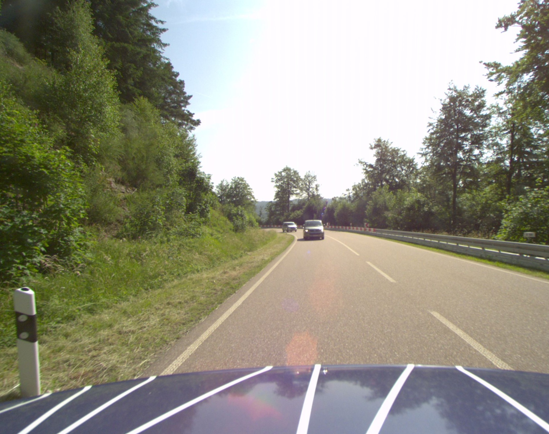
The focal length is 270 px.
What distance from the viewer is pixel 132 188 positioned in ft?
45.9

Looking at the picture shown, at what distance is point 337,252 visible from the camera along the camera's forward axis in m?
14.6

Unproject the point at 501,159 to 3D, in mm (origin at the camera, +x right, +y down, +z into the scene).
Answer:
(29198, -7513, 31306)

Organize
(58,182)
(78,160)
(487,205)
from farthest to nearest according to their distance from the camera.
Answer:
(487,205) > (78,160) > (58,182)

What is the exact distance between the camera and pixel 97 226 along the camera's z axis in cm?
993

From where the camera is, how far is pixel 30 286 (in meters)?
6.06

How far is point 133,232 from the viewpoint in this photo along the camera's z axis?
1120 centimetres

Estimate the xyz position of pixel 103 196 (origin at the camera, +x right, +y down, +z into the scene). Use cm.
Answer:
(-577, -69, 1071)

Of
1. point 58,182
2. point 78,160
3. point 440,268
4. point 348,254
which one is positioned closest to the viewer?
point 58,182

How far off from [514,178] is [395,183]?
23448 mm

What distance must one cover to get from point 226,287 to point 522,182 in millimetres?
44175

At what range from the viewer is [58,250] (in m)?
7.50

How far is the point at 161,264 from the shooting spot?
970cm

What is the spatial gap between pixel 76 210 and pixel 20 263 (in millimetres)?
1408

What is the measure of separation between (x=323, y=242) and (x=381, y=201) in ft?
52.2

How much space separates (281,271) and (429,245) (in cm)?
965

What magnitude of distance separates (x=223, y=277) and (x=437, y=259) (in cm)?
837

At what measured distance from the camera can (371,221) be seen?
35.7m

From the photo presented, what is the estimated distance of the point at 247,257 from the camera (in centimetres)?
1562

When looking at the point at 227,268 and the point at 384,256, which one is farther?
the point at 384,256

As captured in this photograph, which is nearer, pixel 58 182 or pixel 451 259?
pixel 58 182

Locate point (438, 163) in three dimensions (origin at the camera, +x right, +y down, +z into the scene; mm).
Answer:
(21401, -6975, 33071)

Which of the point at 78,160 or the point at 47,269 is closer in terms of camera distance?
the point at 47,269
